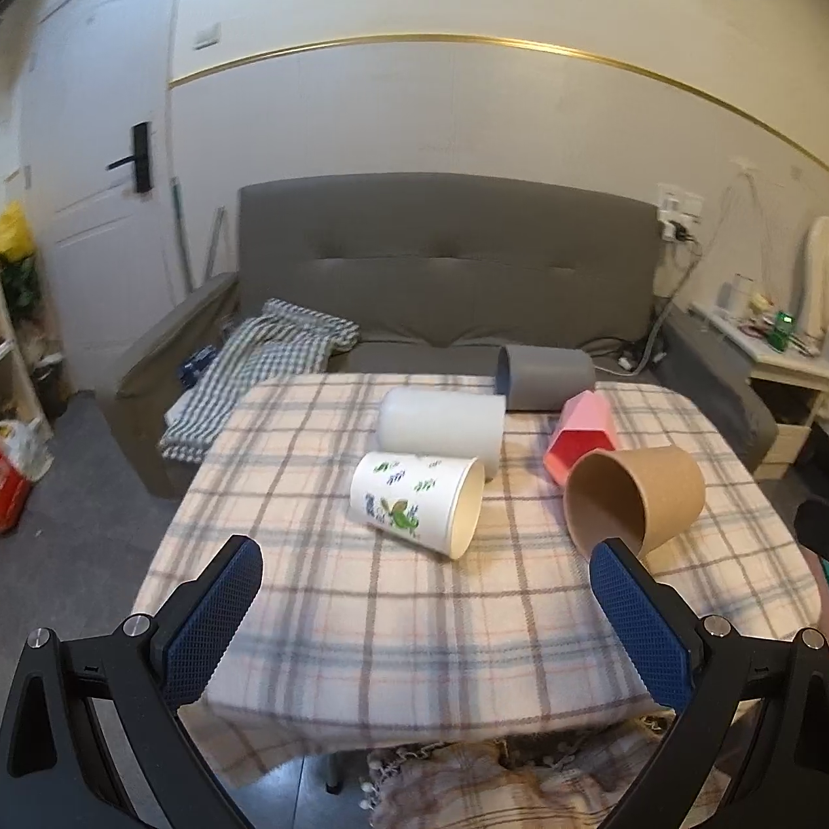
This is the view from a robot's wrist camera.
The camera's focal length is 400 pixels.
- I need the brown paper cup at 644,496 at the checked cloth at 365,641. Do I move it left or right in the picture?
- left
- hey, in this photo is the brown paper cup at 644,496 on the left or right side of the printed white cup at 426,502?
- right
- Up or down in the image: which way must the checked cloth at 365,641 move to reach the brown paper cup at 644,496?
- up
